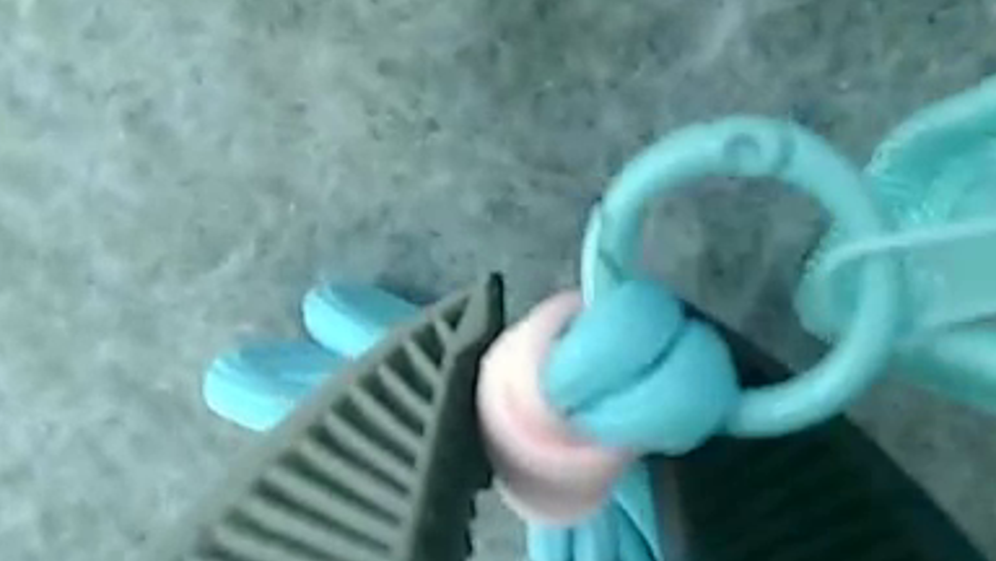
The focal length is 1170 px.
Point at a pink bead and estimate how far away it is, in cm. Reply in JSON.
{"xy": [556, 473], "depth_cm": 10.5}
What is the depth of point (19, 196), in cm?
14.6
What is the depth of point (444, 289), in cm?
14.5
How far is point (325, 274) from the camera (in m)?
0.145
